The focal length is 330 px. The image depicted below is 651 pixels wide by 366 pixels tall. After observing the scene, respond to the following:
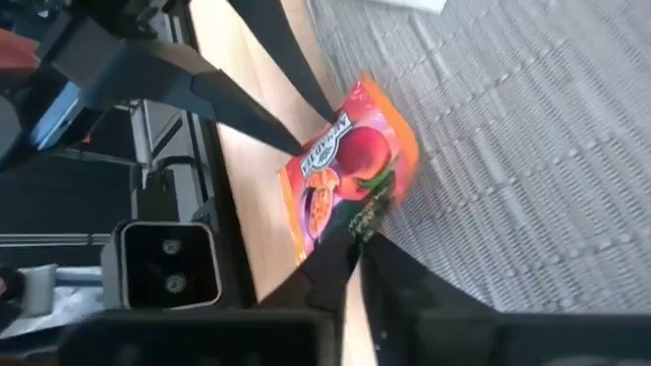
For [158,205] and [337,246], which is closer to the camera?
[337,246]

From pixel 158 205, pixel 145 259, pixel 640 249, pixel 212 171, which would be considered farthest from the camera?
pixel 212 171

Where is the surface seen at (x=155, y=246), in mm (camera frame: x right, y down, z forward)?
(-79, 30, 153)

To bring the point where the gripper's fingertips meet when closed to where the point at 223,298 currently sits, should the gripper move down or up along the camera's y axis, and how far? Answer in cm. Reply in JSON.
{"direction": "down", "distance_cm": 3.9}

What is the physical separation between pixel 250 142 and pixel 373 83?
8.4cm

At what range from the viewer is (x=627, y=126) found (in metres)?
0.08

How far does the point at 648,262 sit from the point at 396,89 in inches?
3.46

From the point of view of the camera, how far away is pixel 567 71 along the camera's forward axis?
0.301ft

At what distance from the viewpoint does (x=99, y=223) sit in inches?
69.07

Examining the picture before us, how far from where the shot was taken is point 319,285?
64 millimetres

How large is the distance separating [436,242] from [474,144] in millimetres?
34

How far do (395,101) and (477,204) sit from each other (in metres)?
0.05

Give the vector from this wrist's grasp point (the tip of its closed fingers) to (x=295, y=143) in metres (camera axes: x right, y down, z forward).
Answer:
(-0.023, -0.035, 0.030)

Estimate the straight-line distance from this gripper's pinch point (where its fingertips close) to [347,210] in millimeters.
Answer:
11

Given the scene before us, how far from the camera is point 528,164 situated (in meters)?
0.10

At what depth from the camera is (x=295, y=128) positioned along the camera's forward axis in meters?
0.16

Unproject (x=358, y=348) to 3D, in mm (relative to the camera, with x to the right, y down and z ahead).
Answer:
(13, 63, 126)

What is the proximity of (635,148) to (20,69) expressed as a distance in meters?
0.19

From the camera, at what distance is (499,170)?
10.0 centimetres

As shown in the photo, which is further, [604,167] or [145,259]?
[145,259]

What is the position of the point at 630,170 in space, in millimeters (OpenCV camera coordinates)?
(76, -3, 81)

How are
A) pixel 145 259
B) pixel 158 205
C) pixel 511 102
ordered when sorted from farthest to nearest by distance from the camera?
pixel 158 205, pixel 145 259, pixel 511 102

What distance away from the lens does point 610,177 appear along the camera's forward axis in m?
0.08

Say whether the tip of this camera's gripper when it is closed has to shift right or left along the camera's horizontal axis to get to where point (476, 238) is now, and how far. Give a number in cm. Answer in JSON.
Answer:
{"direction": "right", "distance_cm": 3.7}

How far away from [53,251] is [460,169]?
2.04 metres

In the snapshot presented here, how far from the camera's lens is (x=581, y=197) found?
0.09 meters

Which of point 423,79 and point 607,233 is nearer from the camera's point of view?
point 607,233
